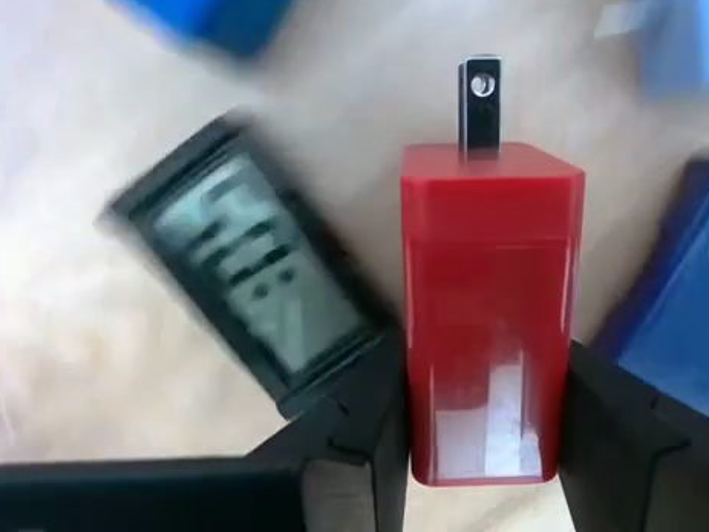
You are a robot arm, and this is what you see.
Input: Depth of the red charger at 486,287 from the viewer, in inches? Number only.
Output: 2.9
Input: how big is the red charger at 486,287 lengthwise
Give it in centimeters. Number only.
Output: 7.2
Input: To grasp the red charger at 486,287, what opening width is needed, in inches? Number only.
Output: 1.0
